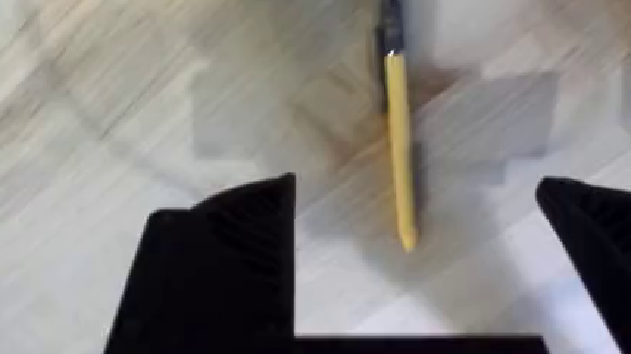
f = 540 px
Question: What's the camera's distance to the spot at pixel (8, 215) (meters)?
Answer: 0.289m.

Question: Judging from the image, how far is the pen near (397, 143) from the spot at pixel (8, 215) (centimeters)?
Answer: 21.4cm.

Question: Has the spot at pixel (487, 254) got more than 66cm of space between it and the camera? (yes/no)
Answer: No.

